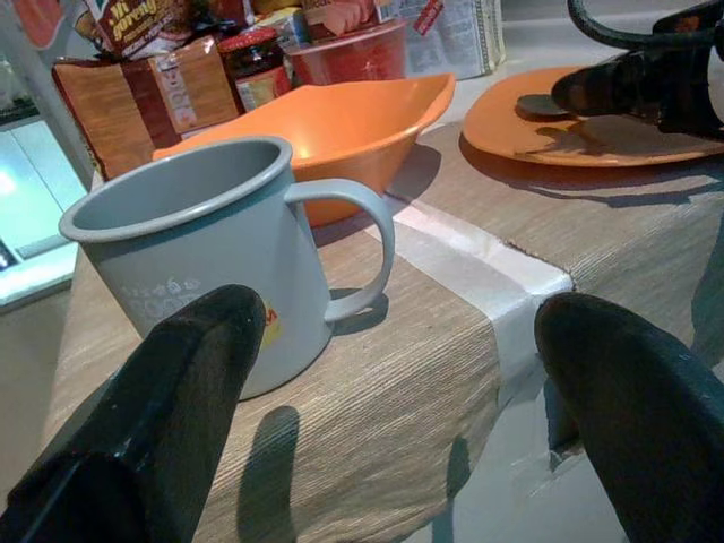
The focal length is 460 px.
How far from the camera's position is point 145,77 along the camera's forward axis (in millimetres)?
462

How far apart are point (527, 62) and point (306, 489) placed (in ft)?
1.791

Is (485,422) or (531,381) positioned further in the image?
(531,381)

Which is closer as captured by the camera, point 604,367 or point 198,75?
point 604,367

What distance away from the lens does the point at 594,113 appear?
0.947 feet

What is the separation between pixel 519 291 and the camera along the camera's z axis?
0.655ft

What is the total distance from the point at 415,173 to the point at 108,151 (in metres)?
0.353

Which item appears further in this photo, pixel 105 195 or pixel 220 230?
pixel 105 195

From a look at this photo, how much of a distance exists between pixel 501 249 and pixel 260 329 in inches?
5.99

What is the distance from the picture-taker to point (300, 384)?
0.582ft

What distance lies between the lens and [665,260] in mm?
231

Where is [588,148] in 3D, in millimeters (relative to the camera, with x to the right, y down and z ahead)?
(134, -75, 283)

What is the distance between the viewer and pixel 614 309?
8.5cm

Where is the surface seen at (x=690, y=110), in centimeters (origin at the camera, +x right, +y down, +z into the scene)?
(16.3, -8.1, 23.3)

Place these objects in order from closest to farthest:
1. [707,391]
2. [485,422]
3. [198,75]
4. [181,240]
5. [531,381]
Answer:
[707,391] < [181,240] < [485,422] < [531,381] < [198,75]

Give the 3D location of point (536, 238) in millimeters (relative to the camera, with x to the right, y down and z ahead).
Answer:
(83, -16, 229)

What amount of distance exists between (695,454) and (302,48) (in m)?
0.475

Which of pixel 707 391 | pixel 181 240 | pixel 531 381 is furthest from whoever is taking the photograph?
pixel 531 381

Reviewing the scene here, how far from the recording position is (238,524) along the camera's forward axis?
0.162m

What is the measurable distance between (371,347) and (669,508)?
5.03 inches

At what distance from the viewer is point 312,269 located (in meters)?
0.175

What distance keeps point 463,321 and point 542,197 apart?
0.109 metres

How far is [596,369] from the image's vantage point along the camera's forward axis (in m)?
0.083
